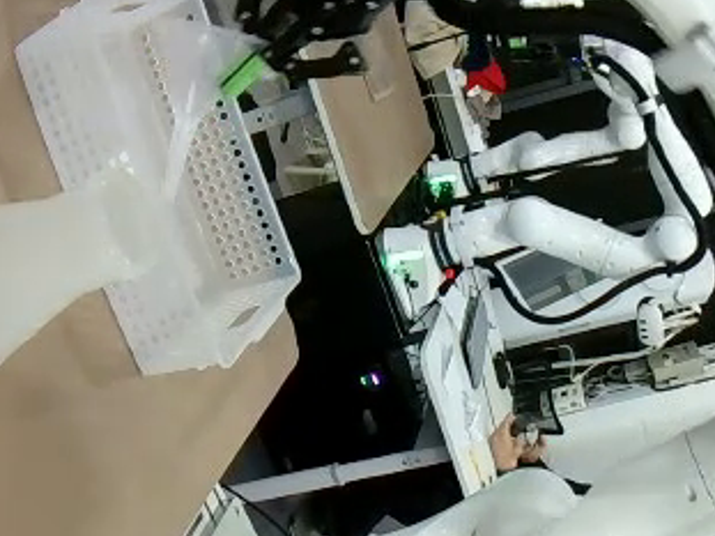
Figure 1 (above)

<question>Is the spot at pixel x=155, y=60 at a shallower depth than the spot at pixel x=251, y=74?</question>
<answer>no</answer>
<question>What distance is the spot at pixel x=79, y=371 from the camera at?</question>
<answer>54.8 centimeters</answer>
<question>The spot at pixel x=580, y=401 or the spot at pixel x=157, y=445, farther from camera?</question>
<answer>the spot at pixel x=580, y=401</answer>
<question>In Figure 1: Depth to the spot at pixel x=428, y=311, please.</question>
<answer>202.9 centimeters</answer>
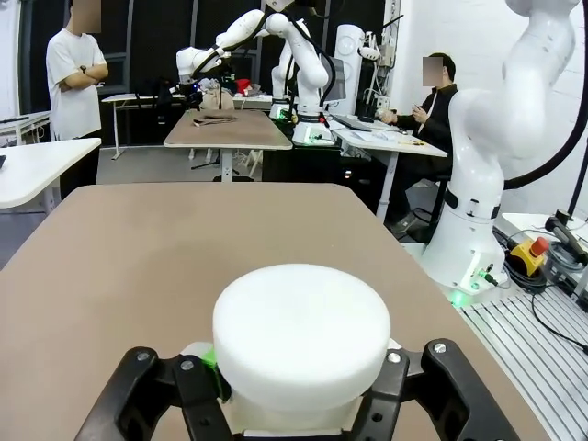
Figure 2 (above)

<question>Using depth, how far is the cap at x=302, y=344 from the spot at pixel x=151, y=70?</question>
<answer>439.7 centimeters</answer>
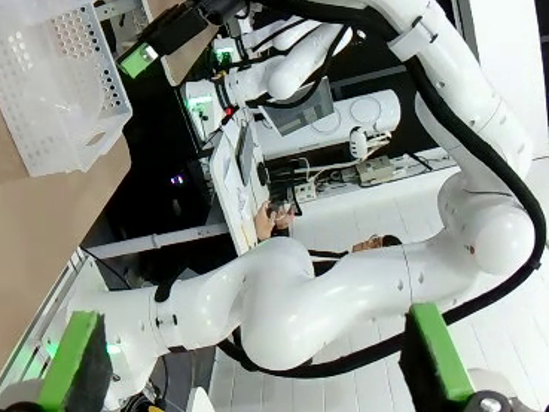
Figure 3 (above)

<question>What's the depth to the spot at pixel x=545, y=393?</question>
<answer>264.3 centimeters</answer>
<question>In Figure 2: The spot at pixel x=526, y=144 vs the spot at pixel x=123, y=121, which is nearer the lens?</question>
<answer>the spot at pixel x=526, y=144</answer>
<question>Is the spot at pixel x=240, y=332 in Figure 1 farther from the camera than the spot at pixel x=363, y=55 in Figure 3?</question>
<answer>no</answer>
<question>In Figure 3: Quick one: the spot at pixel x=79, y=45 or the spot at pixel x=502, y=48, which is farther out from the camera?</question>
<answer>the spot at pixel x=502, y=48</answer>
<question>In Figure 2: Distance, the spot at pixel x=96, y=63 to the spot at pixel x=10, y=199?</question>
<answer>175.6 centimeters</answer>
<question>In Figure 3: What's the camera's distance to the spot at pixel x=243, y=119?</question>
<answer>252.7 centimeters</answer>
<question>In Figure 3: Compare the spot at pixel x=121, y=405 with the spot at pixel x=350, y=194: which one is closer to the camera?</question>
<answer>the spot at pixel x=121, y=405</answer>
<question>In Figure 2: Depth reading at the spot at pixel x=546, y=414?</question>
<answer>34.2 centimeters</answer>
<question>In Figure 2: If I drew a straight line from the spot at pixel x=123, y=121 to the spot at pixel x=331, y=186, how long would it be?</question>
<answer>420.6 centimeters</answer>
